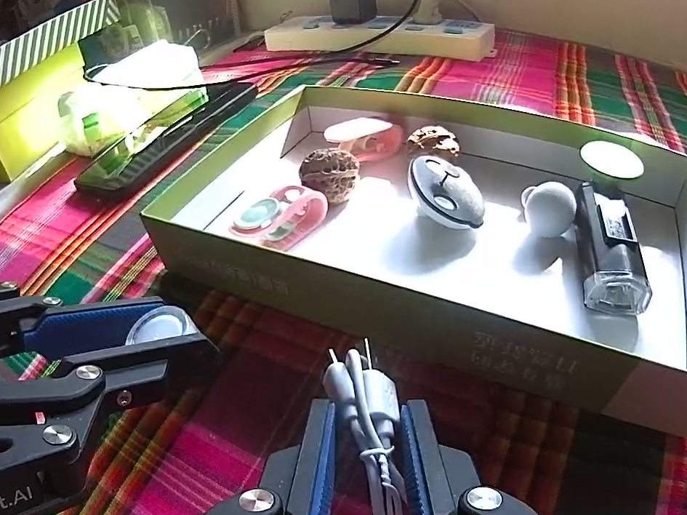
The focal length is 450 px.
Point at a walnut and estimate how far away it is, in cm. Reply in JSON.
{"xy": [328, 169], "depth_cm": 21.1}
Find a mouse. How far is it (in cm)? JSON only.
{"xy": [445, 192], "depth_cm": 19.7}
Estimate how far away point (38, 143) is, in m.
0.353
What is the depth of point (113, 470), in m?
0.141
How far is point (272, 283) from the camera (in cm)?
16.9
